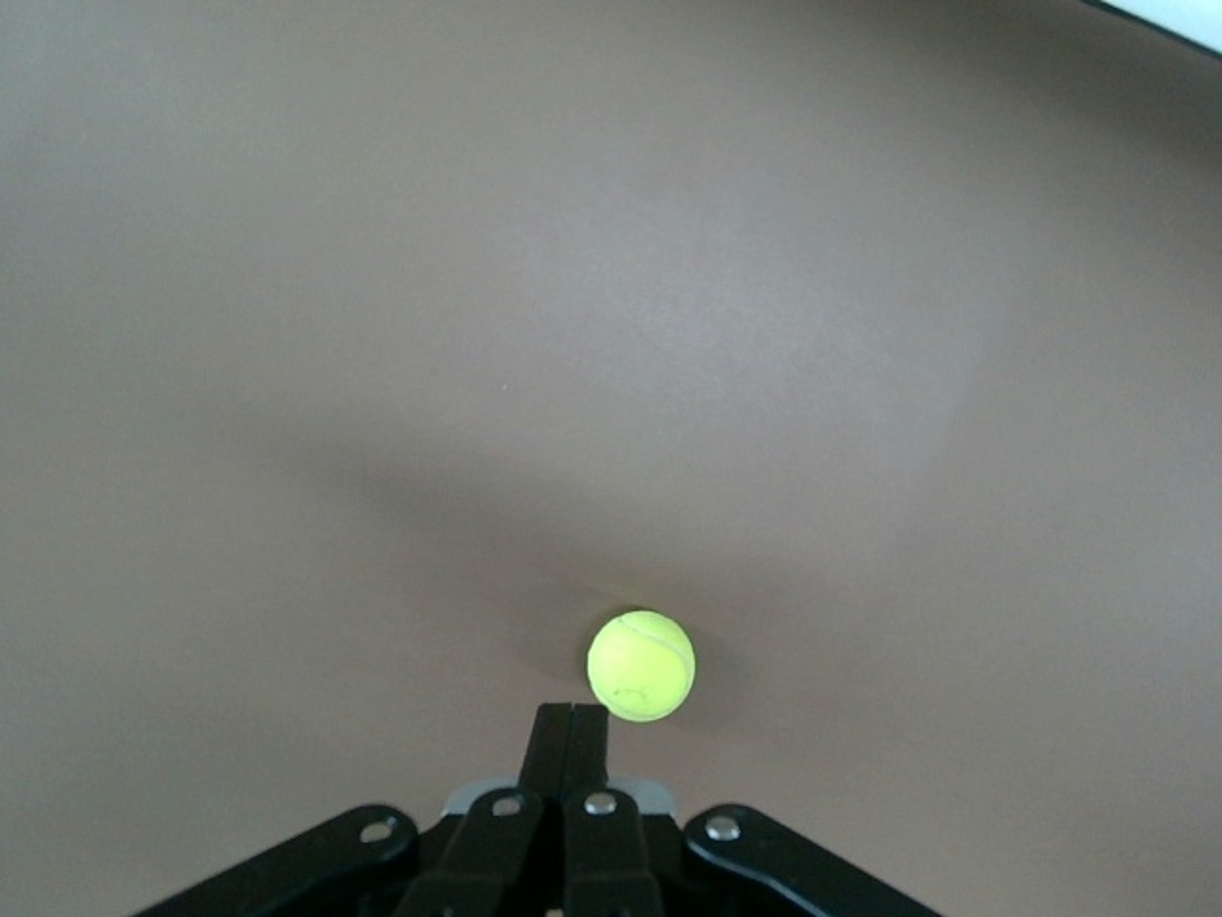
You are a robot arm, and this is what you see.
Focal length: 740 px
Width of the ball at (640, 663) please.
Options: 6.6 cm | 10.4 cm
6.6 cm

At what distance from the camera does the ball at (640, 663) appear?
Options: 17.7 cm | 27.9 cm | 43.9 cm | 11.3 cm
43.9 cm

